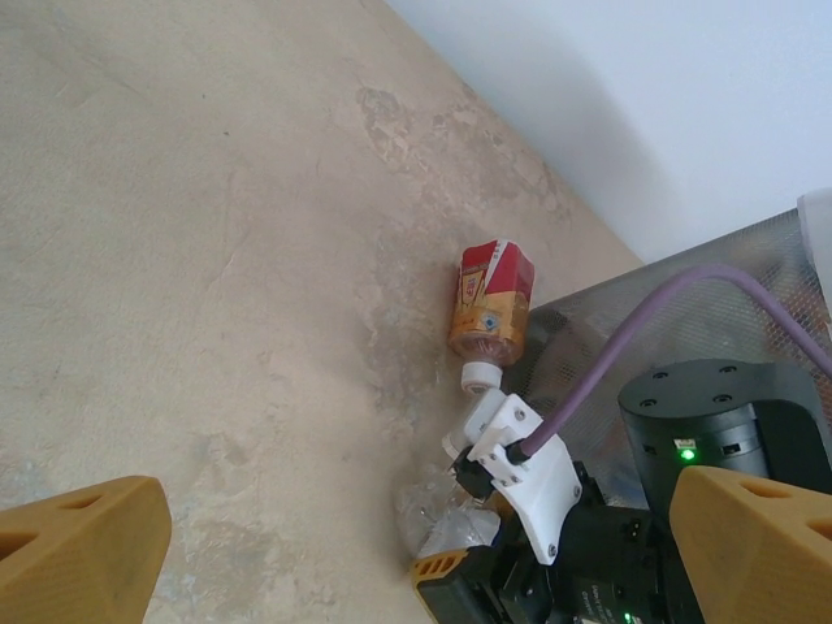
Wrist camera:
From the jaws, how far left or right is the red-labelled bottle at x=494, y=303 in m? 0.063 metres to the right
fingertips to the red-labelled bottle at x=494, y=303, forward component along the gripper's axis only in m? Approximately 0.293 metres
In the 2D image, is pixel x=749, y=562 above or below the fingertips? Below
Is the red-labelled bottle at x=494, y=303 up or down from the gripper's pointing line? Down
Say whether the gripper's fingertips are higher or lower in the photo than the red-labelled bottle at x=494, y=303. Lower
